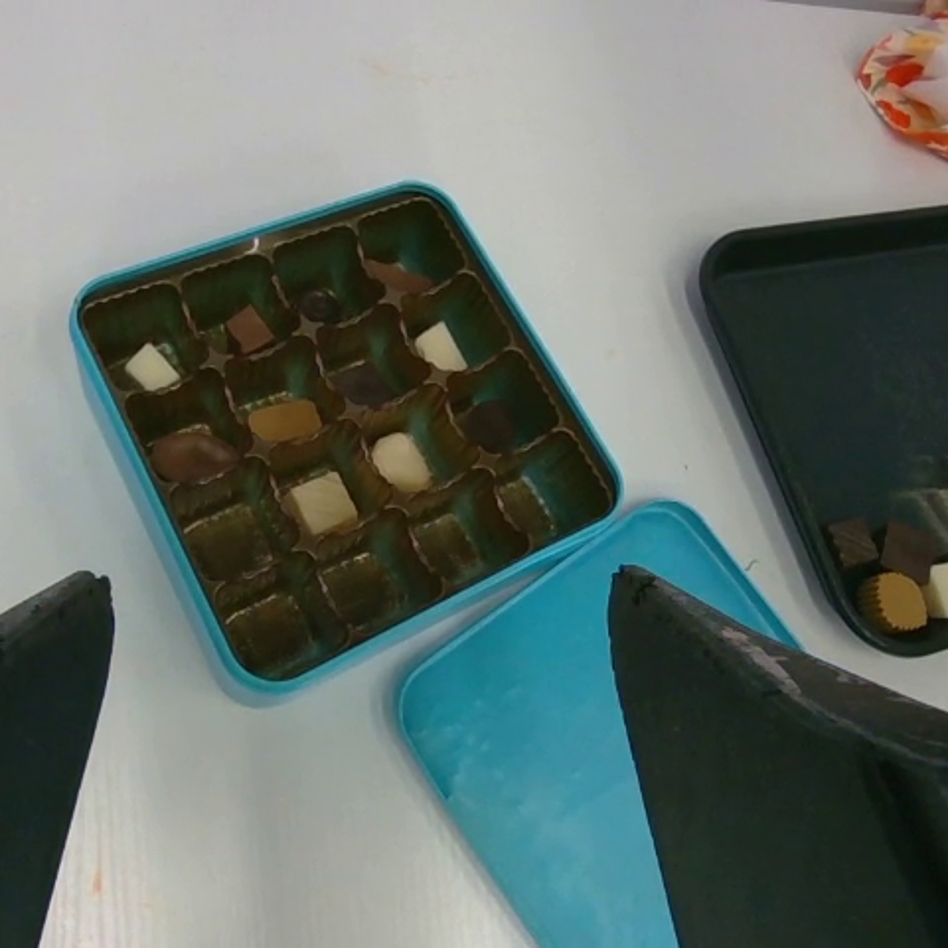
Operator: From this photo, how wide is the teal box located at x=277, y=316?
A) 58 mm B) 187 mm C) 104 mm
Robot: B
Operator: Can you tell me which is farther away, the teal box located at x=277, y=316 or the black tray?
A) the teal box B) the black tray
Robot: B
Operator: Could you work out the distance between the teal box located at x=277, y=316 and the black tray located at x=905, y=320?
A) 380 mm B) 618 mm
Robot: A
